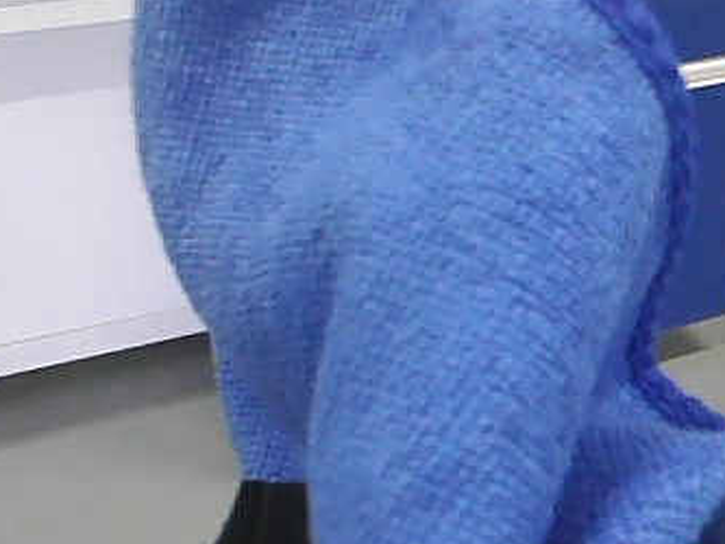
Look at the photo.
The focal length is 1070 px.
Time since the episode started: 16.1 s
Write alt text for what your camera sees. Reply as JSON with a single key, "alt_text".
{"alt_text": "Close-up of draped blue knitted fabric with a darker blue edge, in front of white and dark blue surfaces."}
Point (205, 510) and point (721, 532): which one is nearer to the camera?
point (721, 532)
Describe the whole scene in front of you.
Blue knitted fabric with soft folds takes up most of the view, with a darker blue edging along its right side. Behind it are a white panel on the left and a dark blue surface with a pale strip on the right. A plain grey surface shows at the lower left, along with something black just below the fabric.
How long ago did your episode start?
The episode started 16.1 seconds ago.
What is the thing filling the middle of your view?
It is a piece of blue knitted fabric, which looks like part of a garment such as a sweater.
